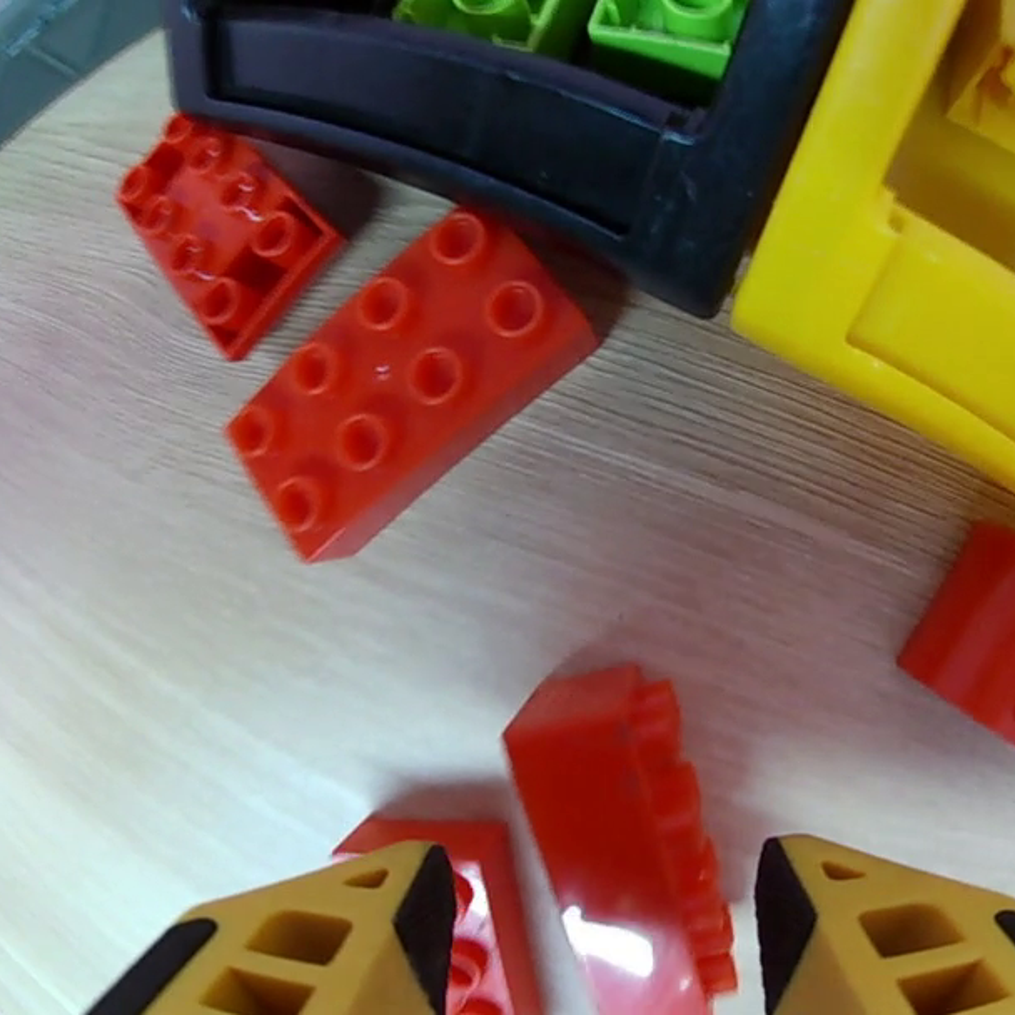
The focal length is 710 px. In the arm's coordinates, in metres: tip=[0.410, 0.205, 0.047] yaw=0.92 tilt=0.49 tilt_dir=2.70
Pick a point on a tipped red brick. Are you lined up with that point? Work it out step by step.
Tipped red brick: pixel (606, 803)
Where the gripper would land: (614, 847)
Error right in the image ≈ -0.001 m
Error up in the image ≈ 0.008 m
Image right, in the arm's axes = (cos(yaw), sin(yaw)) = (cos(0.92), sin(0.92)) = (0.606, 0.796)
Image up, in the arm's axes = (-sin(yaw), cos(yaw)) = (-0.796, 0.606)
Move = error right × image right + error up × image up = -0.001 × (0.606, 0.796) + 0.008 × (-0.796, 0.606) = (-0.007, 0.004) m
Goal = tip + move = (0.410, 0.205) + (-0.007, 0.004) = (0.403, 0.209) m
Length of the move = √((-0.007)² + 0.004²) = 0.008 m
Lined up (within 0.02 m)? 0.008 < 0.02, so yes
